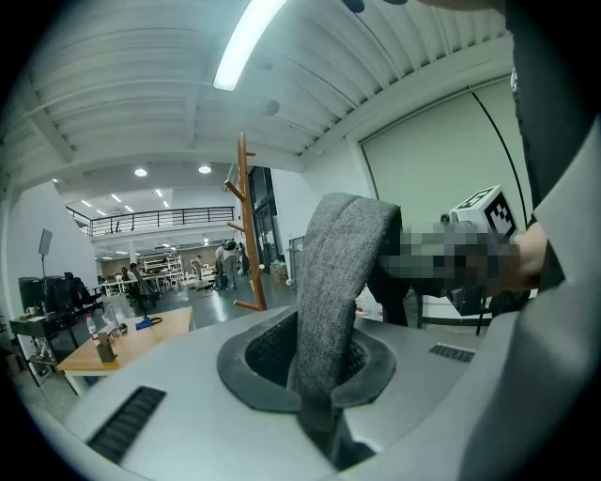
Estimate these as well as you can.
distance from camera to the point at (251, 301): 2.58 m
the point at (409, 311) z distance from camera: 1.35 m
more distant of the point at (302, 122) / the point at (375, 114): the point at (302, 122)
